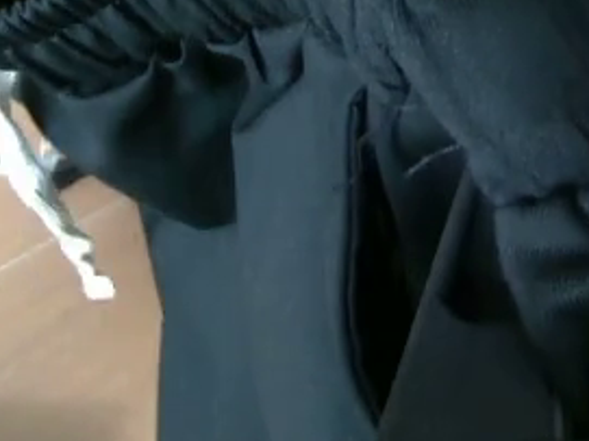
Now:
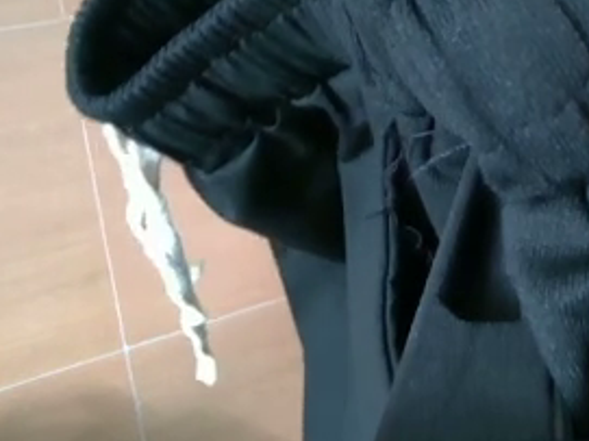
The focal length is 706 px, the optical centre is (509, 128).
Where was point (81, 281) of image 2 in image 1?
out of view
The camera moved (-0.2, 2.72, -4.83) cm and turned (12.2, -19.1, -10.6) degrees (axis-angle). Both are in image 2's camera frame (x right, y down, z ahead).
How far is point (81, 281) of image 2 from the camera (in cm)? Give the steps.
In image 1: out of view, so can't triangulate
Depth ≈ 118.7 cm
